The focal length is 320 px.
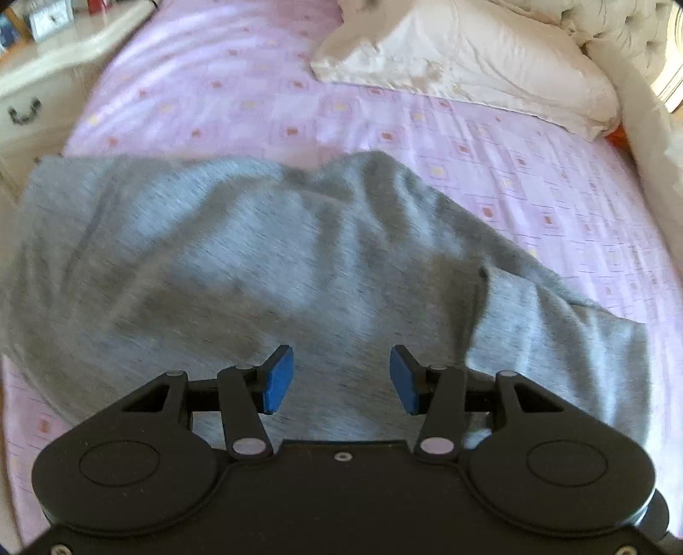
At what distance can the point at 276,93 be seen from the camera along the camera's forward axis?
0.723 ft

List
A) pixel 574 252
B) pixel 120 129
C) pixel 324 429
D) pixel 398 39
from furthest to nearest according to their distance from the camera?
pixel 398 39
pixel 574 252
pixel 120 129
pixel 324 429

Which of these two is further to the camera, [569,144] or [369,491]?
[569,144]

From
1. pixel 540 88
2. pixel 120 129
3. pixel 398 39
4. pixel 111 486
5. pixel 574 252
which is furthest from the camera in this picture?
pixel 540 88

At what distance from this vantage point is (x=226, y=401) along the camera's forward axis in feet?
0.252

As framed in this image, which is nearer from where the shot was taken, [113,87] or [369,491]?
[369,491]

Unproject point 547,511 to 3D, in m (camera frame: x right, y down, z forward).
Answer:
(0.035, 0.040, 0.036)

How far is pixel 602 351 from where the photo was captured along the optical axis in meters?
0.172

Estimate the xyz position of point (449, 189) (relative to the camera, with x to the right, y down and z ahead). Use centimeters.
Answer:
(7.3, -6.4, 21.1)

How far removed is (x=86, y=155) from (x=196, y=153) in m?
0.094

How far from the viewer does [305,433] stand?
0.414 ft

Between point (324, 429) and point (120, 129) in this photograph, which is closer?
point (324, 429)

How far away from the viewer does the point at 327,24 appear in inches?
11.99

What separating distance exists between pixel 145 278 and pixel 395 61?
0.317 metres

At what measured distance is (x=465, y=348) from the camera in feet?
0.499

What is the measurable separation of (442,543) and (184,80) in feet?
1.033

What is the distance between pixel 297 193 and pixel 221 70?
0.545ft

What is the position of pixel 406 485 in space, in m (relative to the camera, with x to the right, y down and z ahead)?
(0.011, 0.038, 0.050)

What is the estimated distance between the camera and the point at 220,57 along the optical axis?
232mm

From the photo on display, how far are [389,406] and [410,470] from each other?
88 mm

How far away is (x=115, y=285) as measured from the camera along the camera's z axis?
13.3cm

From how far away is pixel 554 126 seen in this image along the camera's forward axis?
33.6 cm

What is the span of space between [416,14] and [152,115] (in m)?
0.303
